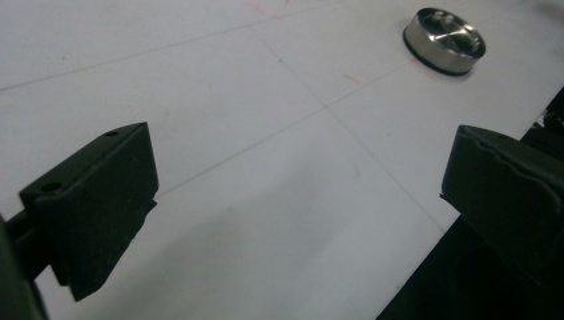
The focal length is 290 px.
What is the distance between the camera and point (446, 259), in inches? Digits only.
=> 6.4
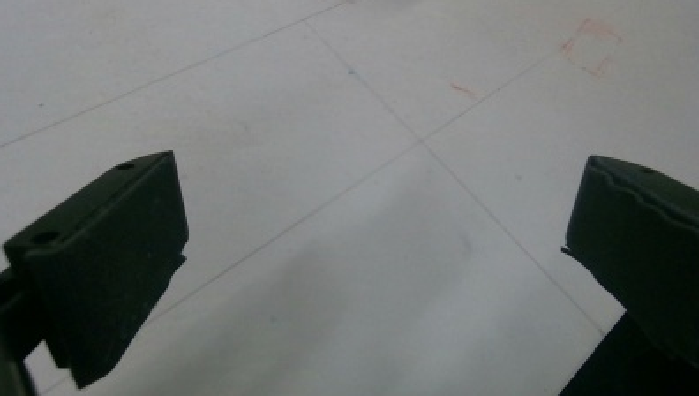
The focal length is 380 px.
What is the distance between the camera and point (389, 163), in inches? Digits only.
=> 6.6
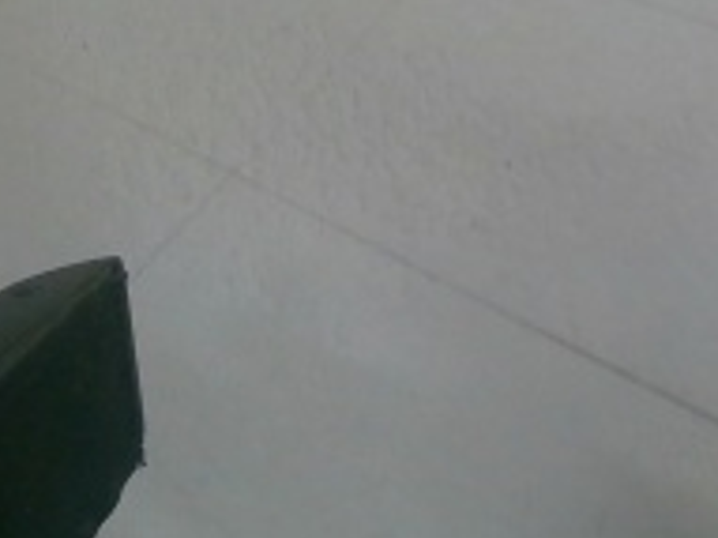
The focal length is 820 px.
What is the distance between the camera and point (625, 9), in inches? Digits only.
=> 7.7
